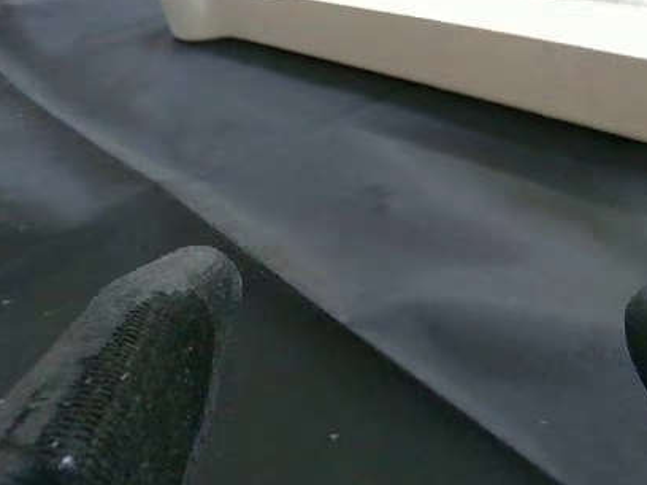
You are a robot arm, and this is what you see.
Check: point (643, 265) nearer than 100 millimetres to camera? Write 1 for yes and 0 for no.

0

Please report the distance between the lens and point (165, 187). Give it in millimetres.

The camera sees point (165, 187) at a depth of 278 millimetres.

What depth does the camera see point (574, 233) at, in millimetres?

From the viewpoint of this photo, point (574, 233) is 208 millimetres away.

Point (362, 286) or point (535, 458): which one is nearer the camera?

For point (362, 286) versus point (535, 458), closer to the camera is point (535, 458).

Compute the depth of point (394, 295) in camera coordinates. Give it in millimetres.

Looking through the camera, point (394, 295) is about 198 millimetres away.

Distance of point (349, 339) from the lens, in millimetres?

The depth of point (349, 339) is 187 millimetres.

